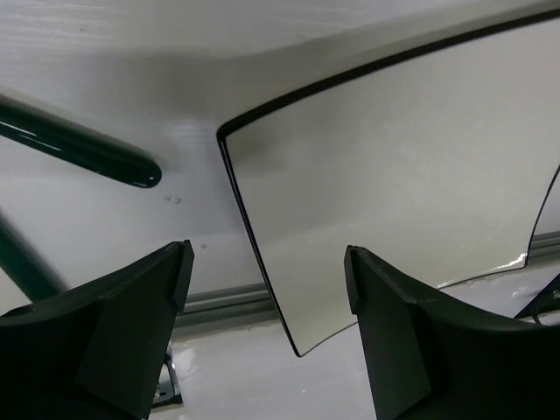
Between the point at x=382, y=23 and the point at x=522, y=81, the one more in the foreground is the point at x=382, y=23.
Taking depth into account, the point at x=522, y=81 and the point at x=99, y=396 are 0.24 metres apart.
The distance from the camera to the point at x=493, y=53 is 0.17 metres.
The point at x=322, y=330 is at a depth of 0.27 metres.
